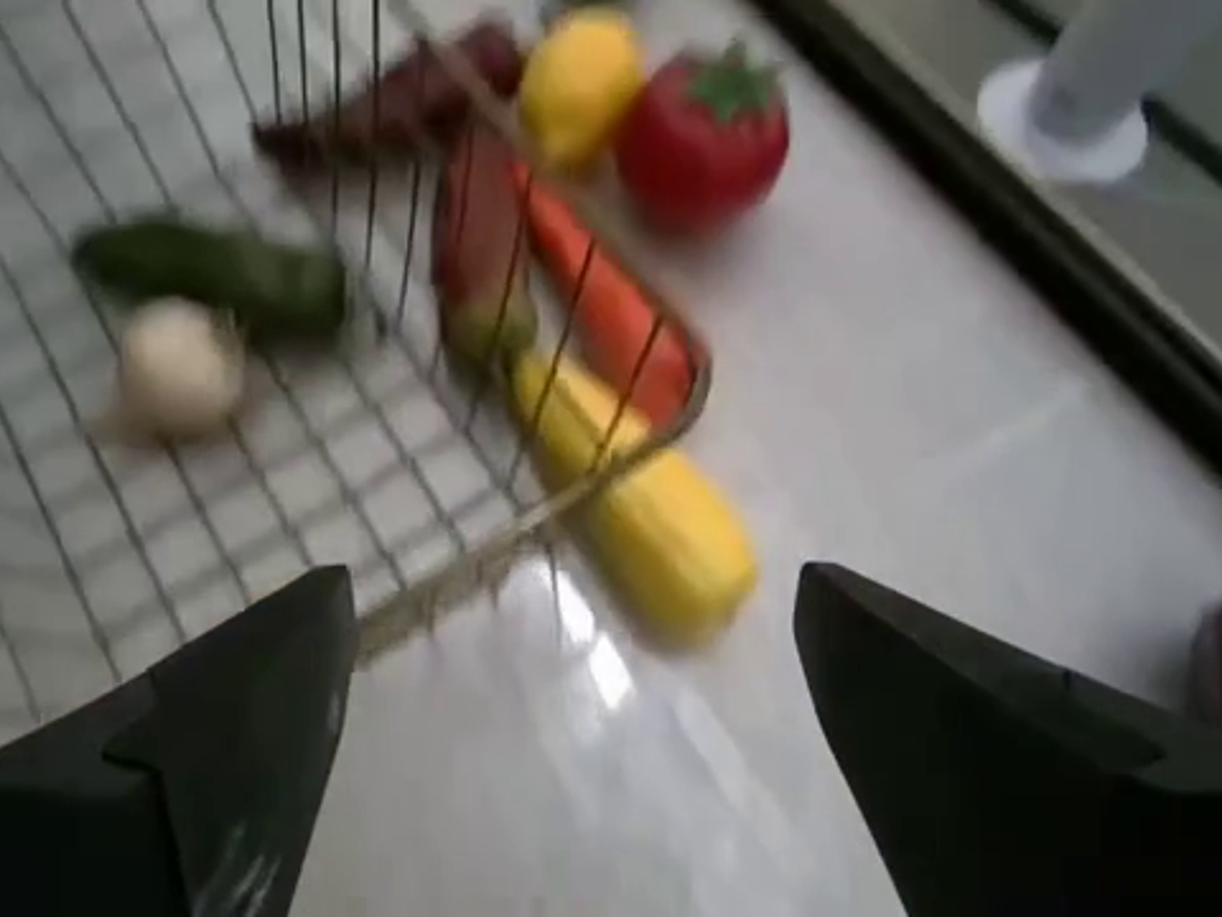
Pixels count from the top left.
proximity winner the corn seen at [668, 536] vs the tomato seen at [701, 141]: the corn
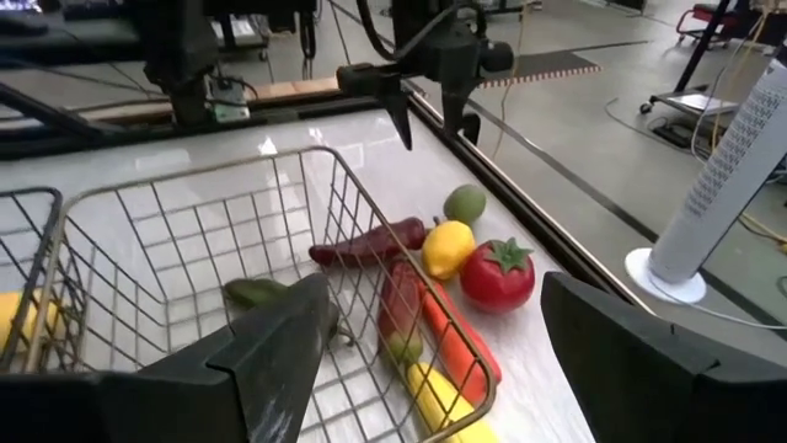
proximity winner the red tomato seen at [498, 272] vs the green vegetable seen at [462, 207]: the red tomato
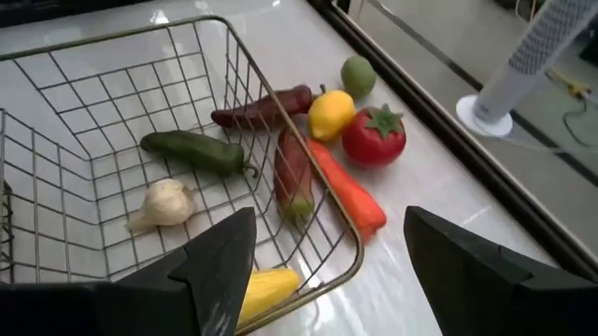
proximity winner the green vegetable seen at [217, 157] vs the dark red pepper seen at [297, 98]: the green vegetable
